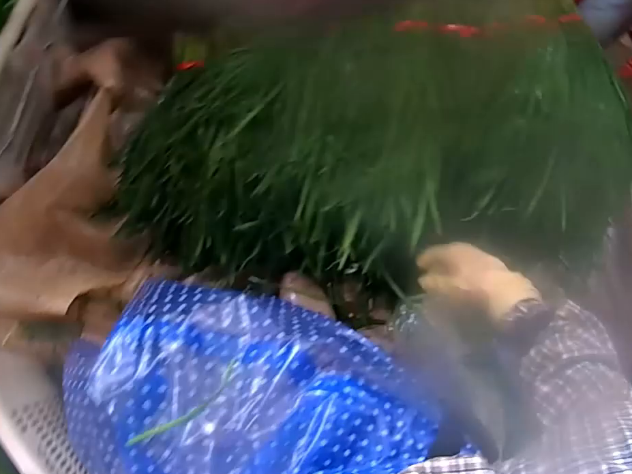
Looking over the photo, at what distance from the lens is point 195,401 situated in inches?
13.81

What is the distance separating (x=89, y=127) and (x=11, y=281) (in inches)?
11.65

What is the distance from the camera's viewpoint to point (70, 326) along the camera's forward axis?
65.3cm

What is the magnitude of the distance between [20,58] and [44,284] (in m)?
0.366

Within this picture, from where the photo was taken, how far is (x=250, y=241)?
2.209 feet

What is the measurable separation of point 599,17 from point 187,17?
825mm

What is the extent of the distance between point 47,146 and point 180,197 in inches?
10.48

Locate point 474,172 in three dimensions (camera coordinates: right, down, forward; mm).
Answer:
(255, -101, 633)

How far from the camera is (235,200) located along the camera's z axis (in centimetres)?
66.6

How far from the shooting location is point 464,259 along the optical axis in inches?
18.86

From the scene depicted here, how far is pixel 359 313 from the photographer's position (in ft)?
2.655

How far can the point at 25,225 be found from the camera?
0.593m

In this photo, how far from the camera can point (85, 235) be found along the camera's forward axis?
645 millimetres

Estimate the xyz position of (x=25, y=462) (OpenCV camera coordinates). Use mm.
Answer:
(-291, 239, 308)

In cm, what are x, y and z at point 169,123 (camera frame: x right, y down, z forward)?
(-26.8, -21.1, 72.3)

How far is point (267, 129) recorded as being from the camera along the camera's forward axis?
2.168ft
